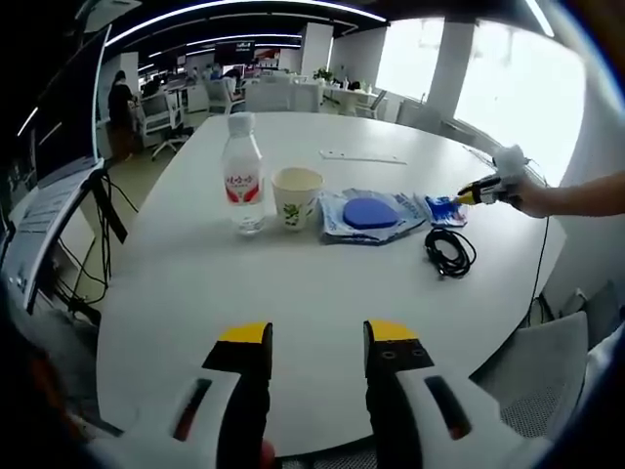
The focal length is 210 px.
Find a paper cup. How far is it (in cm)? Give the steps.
Location: (296, 185)
Opposite edges: (297, 168), (297, 230)
Size in the image = 230 - 168 = 62 px
Physical size ≈ 9.7 cm
Depth = focal length × physical size / size in the image = 210 × 9.7 / 62 = 32.9 cm
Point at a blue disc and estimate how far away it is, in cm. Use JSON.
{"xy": [363, 214], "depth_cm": 35.8}
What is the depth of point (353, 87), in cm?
304.6
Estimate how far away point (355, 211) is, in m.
0.360
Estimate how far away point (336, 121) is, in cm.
90.1
